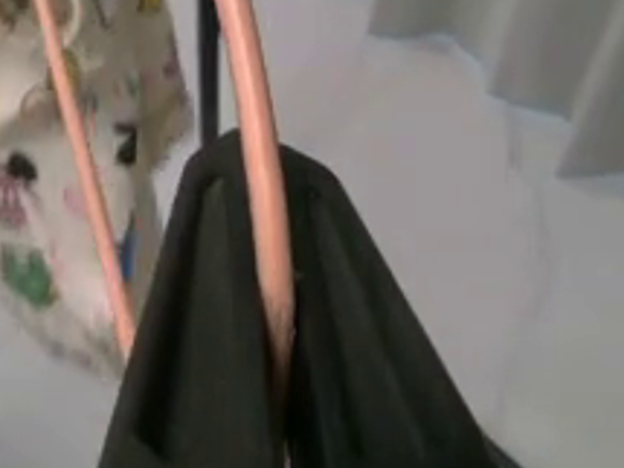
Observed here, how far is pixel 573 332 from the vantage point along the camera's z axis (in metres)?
1.40

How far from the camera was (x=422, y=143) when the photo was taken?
156.5cm

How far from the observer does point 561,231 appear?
1.49 m

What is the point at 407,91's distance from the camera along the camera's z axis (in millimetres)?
1626

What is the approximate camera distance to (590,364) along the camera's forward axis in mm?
1371

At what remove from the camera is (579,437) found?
51.47 inches

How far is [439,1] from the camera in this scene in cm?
162.6

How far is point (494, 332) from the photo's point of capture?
138.7 cm
